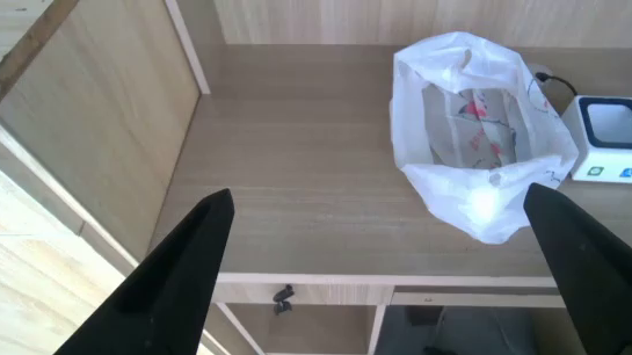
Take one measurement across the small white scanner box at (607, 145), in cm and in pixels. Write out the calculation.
Actual size ~ 12.1 cm
Opposite edges: (606, 181), (610, 98)
Size in pixels = sqrt((610 - 606)**2 + (181 - 98)**2) = 83 px
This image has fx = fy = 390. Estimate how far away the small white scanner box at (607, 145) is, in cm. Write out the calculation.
Distance = focal length * actual size / size in pixels = 390 * 12.1 / 83 = 56.9 cm
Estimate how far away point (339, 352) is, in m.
1.006
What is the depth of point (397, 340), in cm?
111.4
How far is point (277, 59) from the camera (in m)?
0.701
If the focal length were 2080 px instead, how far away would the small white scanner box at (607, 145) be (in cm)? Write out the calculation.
Distance = focal length * actual size / size in pixels = 2080 * 12.1 / 83 = 303.2 cm
